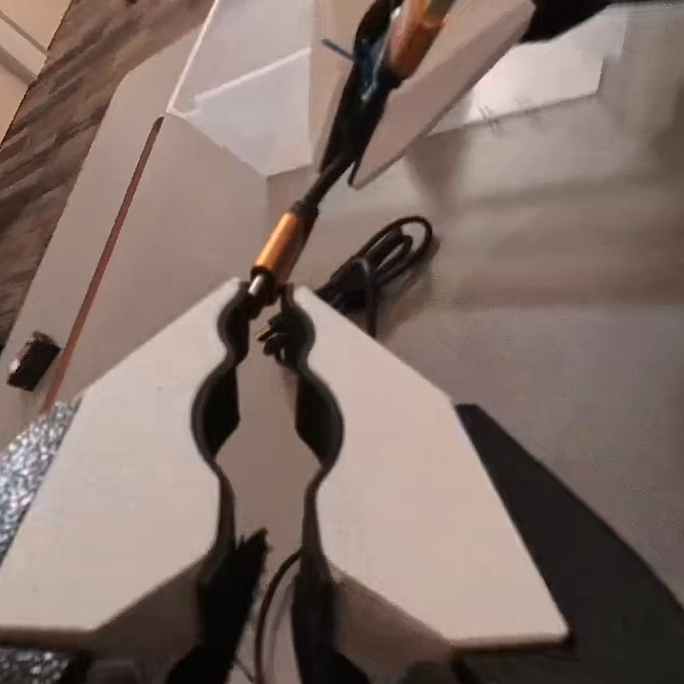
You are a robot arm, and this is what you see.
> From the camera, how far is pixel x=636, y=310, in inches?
11.5 inches
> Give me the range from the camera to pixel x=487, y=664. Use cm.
6.3 centimetres
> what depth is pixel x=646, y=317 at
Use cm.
28.9 centimetres
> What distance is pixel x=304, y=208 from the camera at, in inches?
6.1 inches
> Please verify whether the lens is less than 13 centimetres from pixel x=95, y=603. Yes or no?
yes
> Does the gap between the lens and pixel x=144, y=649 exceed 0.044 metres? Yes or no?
yes
